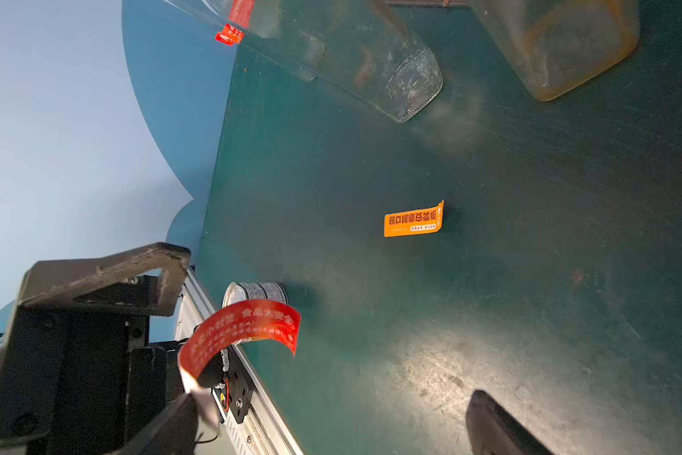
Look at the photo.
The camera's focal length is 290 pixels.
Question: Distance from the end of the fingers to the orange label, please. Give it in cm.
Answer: 20.5 centimetres

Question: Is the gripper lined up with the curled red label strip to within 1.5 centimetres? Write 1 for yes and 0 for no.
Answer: 0

